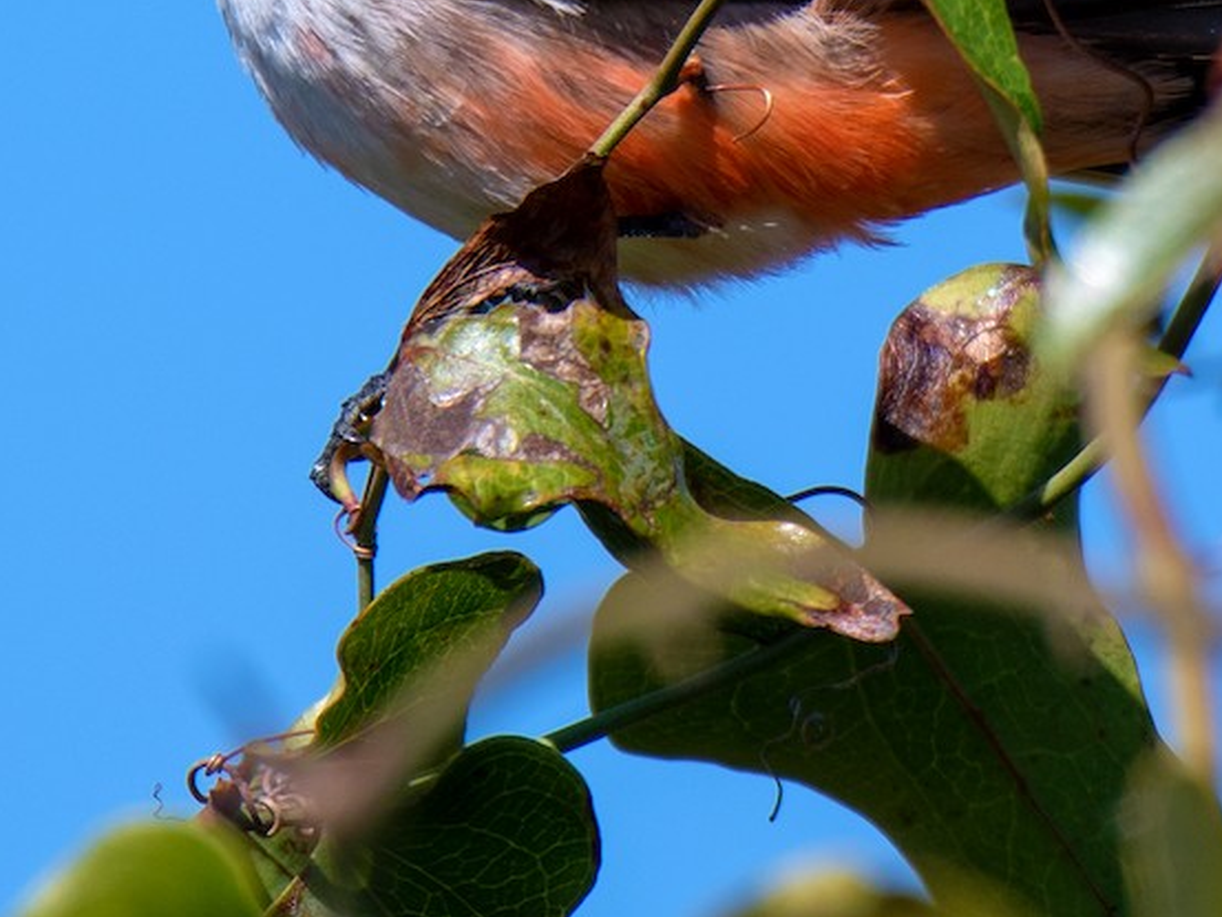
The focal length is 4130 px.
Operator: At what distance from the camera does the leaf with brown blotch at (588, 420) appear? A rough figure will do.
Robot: 36 cm
